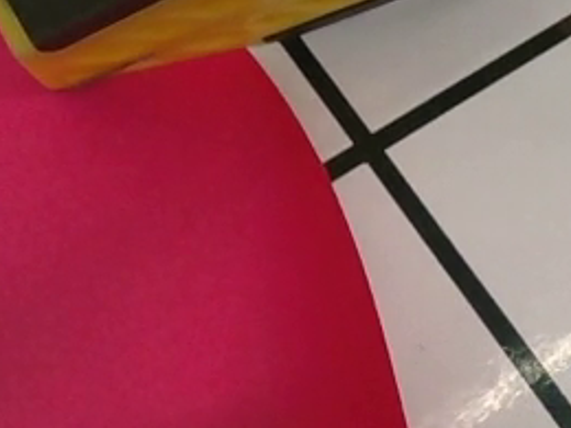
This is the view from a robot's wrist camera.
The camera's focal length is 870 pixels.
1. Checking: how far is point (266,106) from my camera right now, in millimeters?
159 millimeters
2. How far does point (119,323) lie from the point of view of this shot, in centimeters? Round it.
15 centimeters
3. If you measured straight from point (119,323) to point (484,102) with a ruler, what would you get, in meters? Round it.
0.08 meters
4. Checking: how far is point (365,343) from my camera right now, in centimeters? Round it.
14 centimeters
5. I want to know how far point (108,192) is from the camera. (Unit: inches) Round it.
6 inches
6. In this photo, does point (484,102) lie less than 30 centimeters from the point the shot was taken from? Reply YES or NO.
YES
